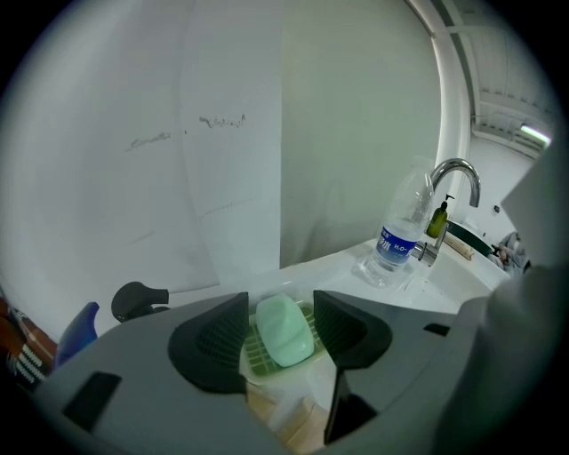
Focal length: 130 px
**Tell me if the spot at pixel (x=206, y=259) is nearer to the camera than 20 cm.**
Yes

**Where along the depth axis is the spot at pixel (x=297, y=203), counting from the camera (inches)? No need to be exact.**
Around 16 in

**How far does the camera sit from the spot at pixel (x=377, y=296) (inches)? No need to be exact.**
Around 8 in

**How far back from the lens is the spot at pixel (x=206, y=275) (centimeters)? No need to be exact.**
Around 16 cm

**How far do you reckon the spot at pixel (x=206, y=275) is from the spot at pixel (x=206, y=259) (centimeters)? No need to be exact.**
Around 3 cm

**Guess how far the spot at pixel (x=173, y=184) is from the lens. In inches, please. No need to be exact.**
Around 4 in

